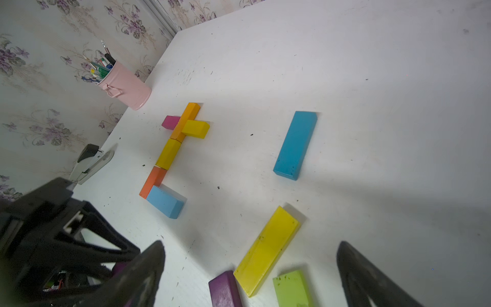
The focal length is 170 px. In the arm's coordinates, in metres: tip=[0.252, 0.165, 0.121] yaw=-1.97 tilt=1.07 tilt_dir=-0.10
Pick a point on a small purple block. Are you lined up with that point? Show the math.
Small purple block: pixel (224, 291)
Spot straight below the gripper: (297, 256)
Error right in the picture ≈ -0.085 m
Error up in the picture ≈ -0.034 m
Picture right, in the arm's axes = (cos(yaw), sin(yaw)) = (cos(-1.97), sin(-1.97)) = (-0.389, -0.921)
Picture up, in the arm's axes = (-sin(yaw), cos(yaw)) = (0.921, -0.389)
Move = error right · picture right + error up · picture up = -0.085 · (-0.389, -0.921) + (-0.034) · (0.921, -0.389) = (0.002, 0.092) m
New position = tip + move = (0.252, 0.165) + (0.002, 0.092) = (0.254, 0.257) m
Distance to move = √(0.002² + 0.092²) = 0.092 m
Lined up (within 0.02 m)? 0.092 ≥ 0.02, so no
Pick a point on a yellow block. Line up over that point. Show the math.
Yellow block: pixel (280, 229)
Spot straight below the gripper: (297, 256)
Error right in the picture ≈ -0.013 m
Error up in the picture ≈ 0.024 m
Picture right, in the arm's axes = (cos(yaw), sin(yaw)) = (cos(-1.97), sin(-1.97)) = (-0.389, -0.921)
Picture up, in the arm's axes = (-sin(yaw), cos(yaw)) = (0.921, -0.389)
Move = error right · picture right + error up · picture up = -0.013 · (-0.389, -0.921) + 0.024 · (0.921, -0.389) = (0.027, 0.003) m
New position = tip + move = (0.252, 0.165) + (0.027, 0.003) = (0.279, 0.168) m
Distance to move = √(0.027² + 0.003²) = 0.027 m
Lined up before the move (within 0.02 m)? 0.027 ≥ 0.02, so no
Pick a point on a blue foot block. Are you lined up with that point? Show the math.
Blue foot block: pixel (295, 144)
Spot straight below the gripper: (297, 256)
Error right in the picture ≈ 0.017 m
Error up in the picture ≈ 0.118 m
Picture right, in the arm's axes = (cos(yaw), sin(yaw)) = (cos(-1.97), sin(-1.97)) = (-0.389, -0.921)
Picture up, in the arm's axes = (-sin(yaw), cos(yaw)) = (0.921, -0.389)
Move = error right · picture right + error up · picture up = 0.017 · (-0.389, -0.921) + 0.118 · (0.921, -0.389) = (0.102, -0.062) m
New position = tip + move = (0.252, 0.165) + (0.102, -0.062) = (0.354, 0.103) m
Distance to move = √(0.102² + (-0.062)²) = 0.119 m
Lined up (within 0.02 m)? 0.119 ≥ 0.02, so no
